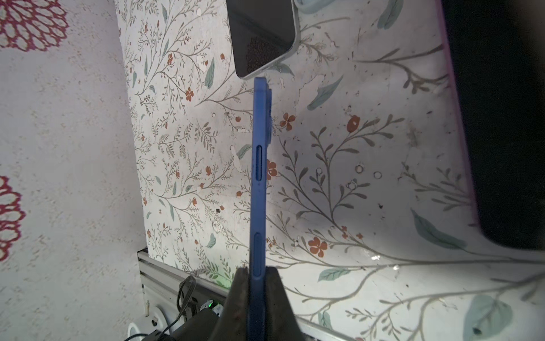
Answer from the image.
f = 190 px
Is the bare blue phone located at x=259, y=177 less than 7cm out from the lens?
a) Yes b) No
b

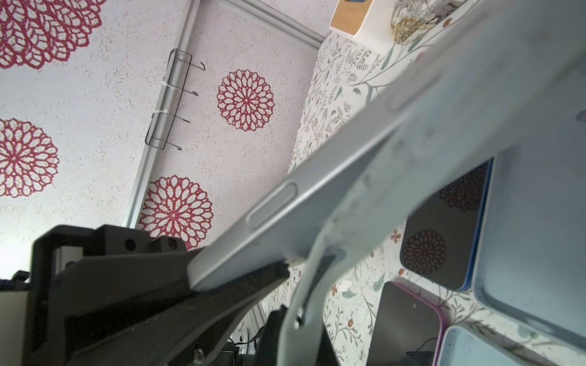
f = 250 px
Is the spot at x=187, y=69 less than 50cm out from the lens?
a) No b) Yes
a

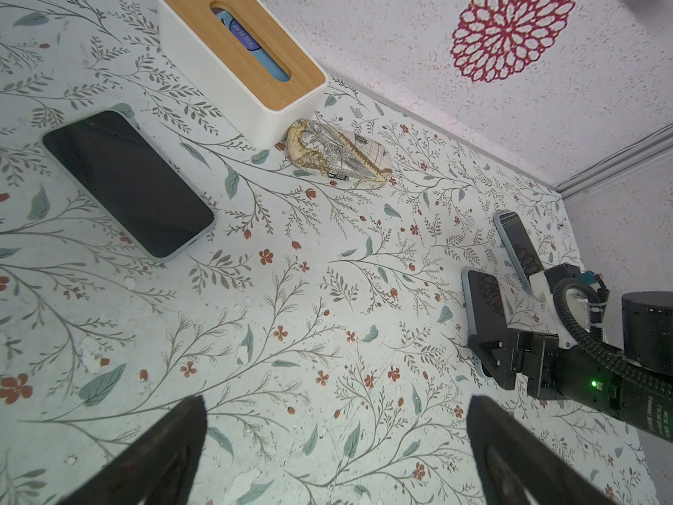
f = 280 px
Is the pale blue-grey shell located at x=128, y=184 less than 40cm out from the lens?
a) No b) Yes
b

